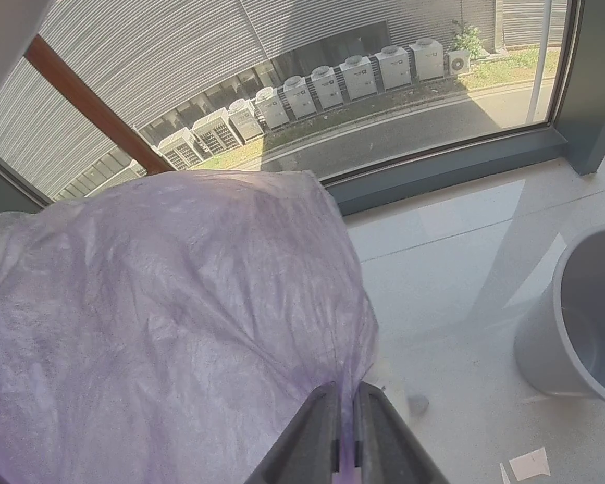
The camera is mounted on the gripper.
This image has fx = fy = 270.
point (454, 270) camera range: 48.7 cm.
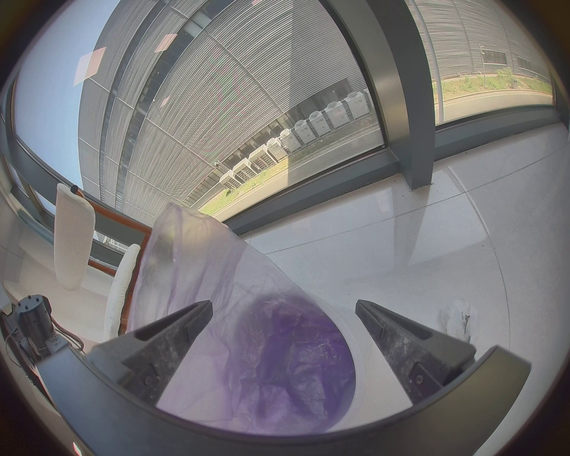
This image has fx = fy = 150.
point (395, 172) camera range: 37.4 cm.
